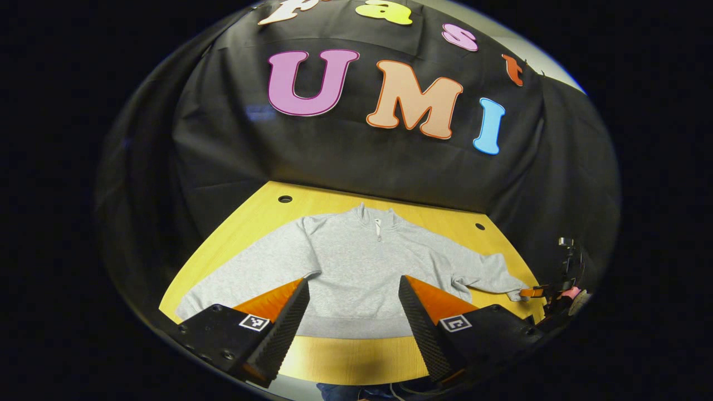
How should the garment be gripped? Gently, by the fabric edge, avoiding the zip.
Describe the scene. A light grey long-sleeved top with a short zip at the neck lies spread out on a yellowish wooden table. Behind it hangs dark fabric with large colourful letters on it. Two gripper fingers with black and orange parts reach in from the bottom of the view.
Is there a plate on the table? No, there isn't.
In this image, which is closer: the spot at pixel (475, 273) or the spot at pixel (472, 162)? spot at pixel (475, 273)
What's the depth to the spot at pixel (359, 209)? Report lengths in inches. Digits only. 23.9
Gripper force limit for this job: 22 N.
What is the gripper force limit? 22 N
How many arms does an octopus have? Eight
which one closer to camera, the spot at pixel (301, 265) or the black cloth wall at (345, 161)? spot at pixel (301, 265)
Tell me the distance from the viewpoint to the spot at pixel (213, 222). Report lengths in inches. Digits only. 24.3
